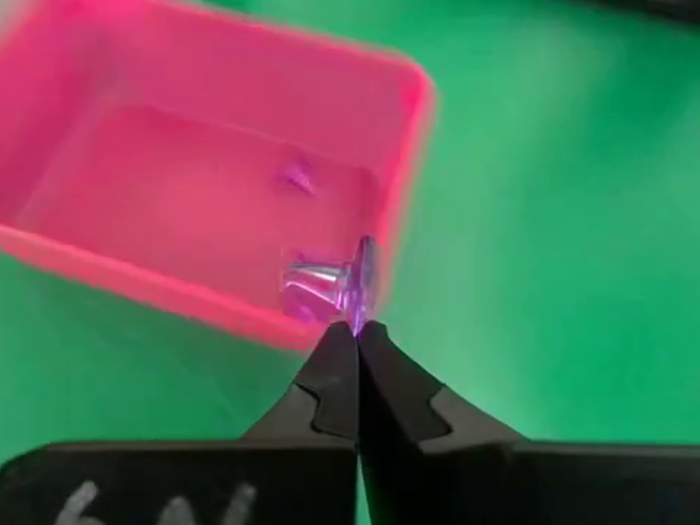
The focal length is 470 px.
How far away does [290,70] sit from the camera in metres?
0.21

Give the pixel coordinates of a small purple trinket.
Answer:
(353, 285)

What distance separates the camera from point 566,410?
0.21 metres

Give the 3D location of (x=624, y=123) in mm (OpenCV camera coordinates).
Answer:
(156, -80, 284)

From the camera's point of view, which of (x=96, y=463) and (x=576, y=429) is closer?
(x=96, y=463)

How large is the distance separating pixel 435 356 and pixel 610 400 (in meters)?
0.08

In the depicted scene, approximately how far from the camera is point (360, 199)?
0.24m

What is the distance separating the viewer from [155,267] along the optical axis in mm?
215

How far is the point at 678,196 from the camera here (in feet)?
0.87

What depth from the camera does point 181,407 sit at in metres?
0.19

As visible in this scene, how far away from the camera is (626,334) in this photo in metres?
0.23

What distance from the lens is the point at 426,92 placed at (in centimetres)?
19.3

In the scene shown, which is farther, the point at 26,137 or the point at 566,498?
the point at 26,137

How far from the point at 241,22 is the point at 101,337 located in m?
0.15

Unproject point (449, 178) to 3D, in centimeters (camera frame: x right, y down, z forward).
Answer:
(5.2, -4.4, 25.5)

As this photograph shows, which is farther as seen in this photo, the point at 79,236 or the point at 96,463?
the point at 79,236

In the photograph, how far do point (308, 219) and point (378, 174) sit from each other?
0.147 ft

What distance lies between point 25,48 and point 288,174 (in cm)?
12.9
